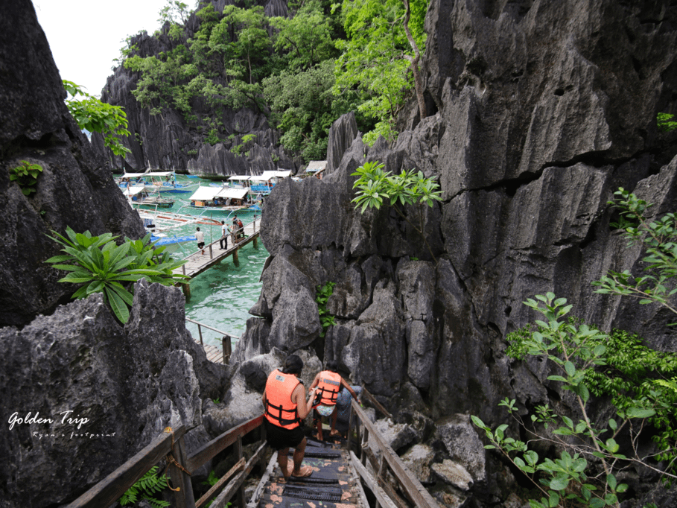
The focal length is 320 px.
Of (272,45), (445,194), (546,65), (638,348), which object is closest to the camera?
(638,348)

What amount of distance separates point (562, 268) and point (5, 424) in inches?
305

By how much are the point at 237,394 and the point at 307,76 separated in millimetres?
28959

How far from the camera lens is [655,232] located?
9.96 ft

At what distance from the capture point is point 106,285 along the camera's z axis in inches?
125

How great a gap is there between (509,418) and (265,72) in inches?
1733

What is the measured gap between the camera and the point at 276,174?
31.1 meters

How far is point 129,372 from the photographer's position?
2.98 metres

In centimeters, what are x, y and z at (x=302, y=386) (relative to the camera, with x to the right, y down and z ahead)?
(-43, 160, 382)

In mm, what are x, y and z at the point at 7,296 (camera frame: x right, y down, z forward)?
(-3085, 390, 2874)

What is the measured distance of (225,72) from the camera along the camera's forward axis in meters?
41.6

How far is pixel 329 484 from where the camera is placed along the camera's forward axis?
4.12 m

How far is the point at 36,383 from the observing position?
2406 mm

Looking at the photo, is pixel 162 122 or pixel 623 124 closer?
pixel 623 124

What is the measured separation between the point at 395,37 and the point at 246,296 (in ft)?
45.3

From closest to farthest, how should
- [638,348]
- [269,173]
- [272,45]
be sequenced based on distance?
[638,348] < [269,173] < [272,45]

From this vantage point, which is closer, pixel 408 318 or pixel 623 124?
pixel 623 124

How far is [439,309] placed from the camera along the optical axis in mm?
7605

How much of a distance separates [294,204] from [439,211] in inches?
143

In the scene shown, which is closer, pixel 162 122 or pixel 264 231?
pixel 264 231

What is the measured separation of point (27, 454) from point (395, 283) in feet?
22.8

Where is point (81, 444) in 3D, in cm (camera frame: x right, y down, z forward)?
(-209, 155, 253)

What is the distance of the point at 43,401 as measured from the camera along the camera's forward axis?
2421mm
